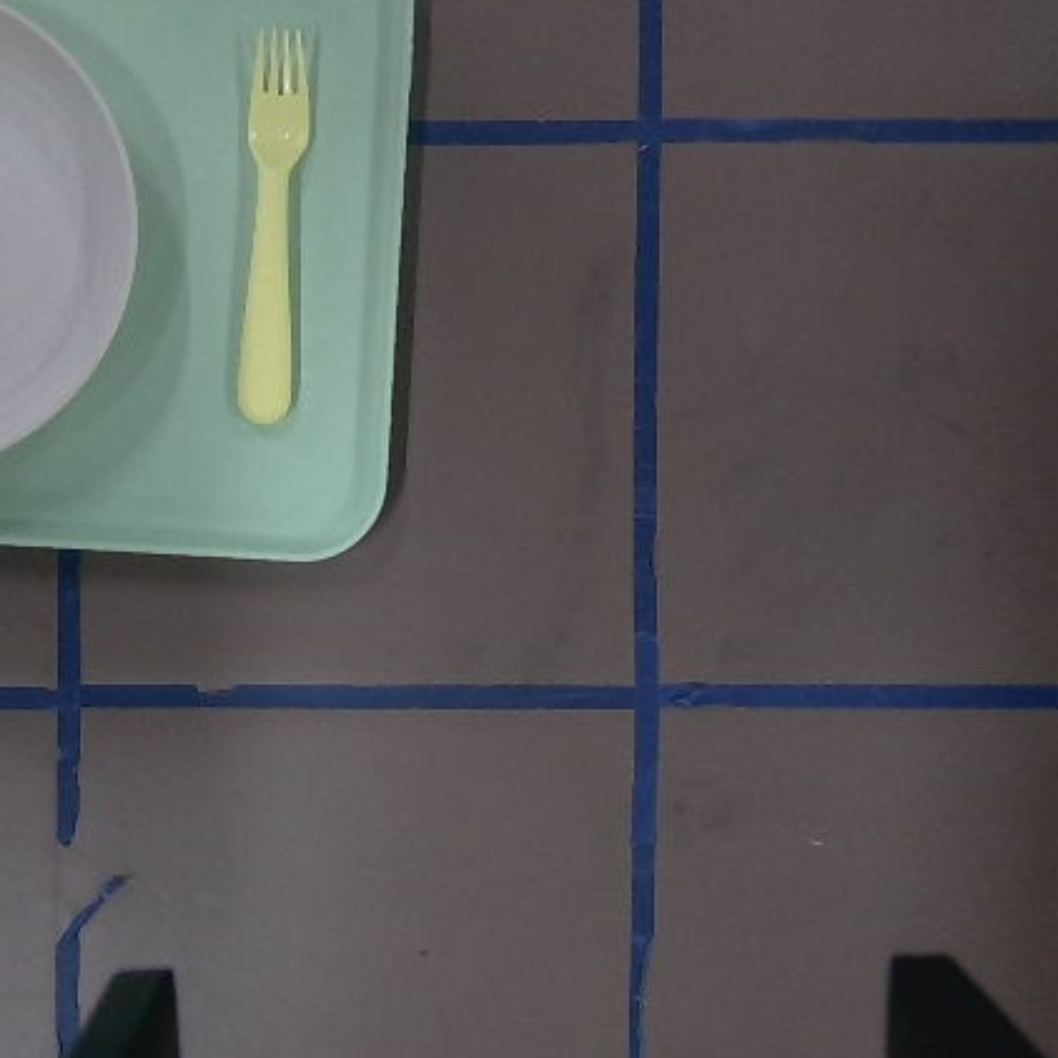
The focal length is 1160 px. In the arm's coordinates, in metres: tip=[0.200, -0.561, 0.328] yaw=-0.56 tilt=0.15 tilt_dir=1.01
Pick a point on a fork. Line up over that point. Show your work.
Fork: pixel (279, 91)
Where the gripper would land: (476, 744)
Gap right in the image ≈ -0.076 m
Gap up in the image ≈ 0.274 m
Image right, in the arm's axes = (cos(yaw), sin(yaw)) = (cos(-0.56), sin(-0.56)) = (0.847, -0.531)
Image up, in the arm's axes = (-sin(yaw), cos(yaw)) = (0.531, 0.847)
Move = gap right × image right + gap up × image up = -0.076 × (0.847, -0.531) + 0.274 × (0.531, 0.847) = (0.081, 0.272) m
Goal = tip + move = (0.200, -0.561) + (0.081, 0.272) = (0.281, -0.289) m
Distance to move = √(0.081² + 0.272²) = 0.284 m
Lined up before moving (within 0.02 m)? 0.284 ≥ 0.02, so no
